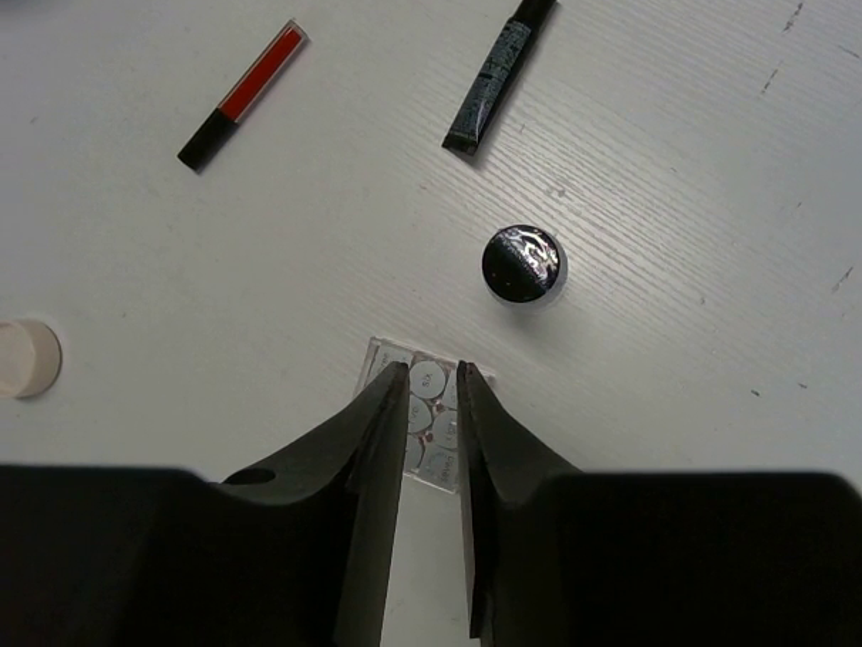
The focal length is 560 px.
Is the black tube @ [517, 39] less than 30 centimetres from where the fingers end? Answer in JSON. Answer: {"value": true}
